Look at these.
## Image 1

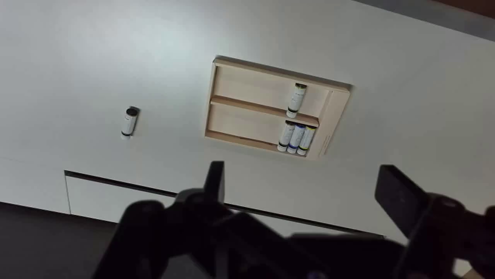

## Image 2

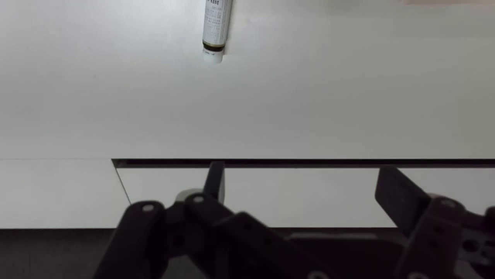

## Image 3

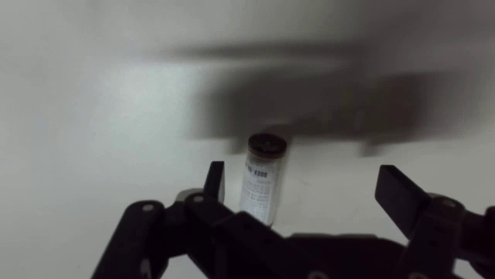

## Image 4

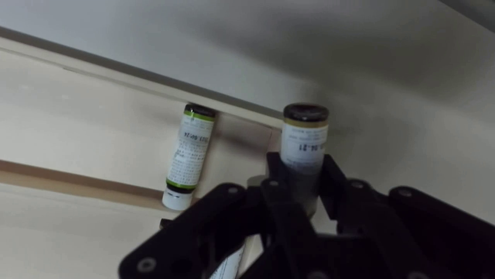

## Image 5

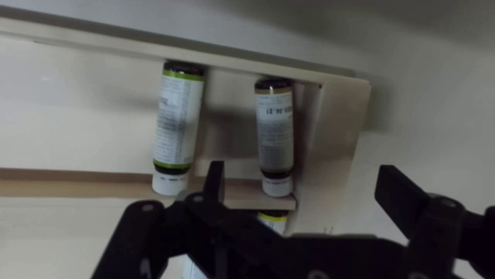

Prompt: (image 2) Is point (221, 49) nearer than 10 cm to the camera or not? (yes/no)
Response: No.

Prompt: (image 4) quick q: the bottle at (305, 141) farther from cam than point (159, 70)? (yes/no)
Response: No.

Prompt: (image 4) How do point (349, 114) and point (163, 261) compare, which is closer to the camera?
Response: point (163, 261)

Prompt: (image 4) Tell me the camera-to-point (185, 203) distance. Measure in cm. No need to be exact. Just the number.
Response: 22

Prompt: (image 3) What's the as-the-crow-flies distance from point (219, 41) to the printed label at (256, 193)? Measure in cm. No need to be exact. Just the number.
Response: 9

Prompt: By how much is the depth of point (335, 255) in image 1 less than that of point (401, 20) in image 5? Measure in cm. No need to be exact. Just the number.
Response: 12

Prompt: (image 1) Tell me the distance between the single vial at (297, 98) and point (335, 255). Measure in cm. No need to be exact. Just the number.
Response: 53

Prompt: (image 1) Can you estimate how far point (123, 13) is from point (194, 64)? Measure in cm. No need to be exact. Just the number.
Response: 16

